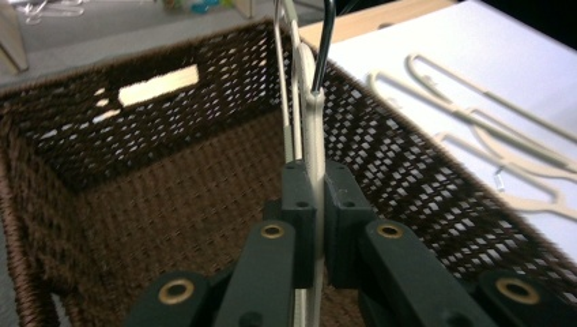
The depth at the point at (178,79) is 0.378 m.
Relative to the camera, the point at (423,27) sits at a depth of 0.571 m.
Of the two, the point at (22,281) and the point at (242,66), the farther is the point at (242,66).
The point at (340,150) is at a depth of 0.312 m.
